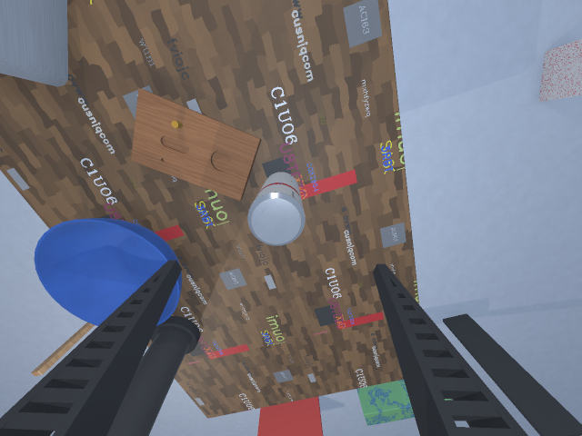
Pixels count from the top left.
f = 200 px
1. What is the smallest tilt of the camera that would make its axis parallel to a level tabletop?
69 deg
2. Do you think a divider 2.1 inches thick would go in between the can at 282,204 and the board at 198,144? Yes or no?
no
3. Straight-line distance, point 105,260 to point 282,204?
14.0 inches
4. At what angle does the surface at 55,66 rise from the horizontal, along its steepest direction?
90 deg
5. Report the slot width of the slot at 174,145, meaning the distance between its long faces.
0.5 inches
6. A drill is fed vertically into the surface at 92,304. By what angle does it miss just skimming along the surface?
24 deg
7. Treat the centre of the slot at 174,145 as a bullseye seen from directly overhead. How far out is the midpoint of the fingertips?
6.2 inches
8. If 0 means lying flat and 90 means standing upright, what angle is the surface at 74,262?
57 deg
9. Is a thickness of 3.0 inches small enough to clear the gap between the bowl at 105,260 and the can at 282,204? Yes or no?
yes
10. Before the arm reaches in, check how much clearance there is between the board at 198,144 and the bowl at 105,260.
3.2 inches
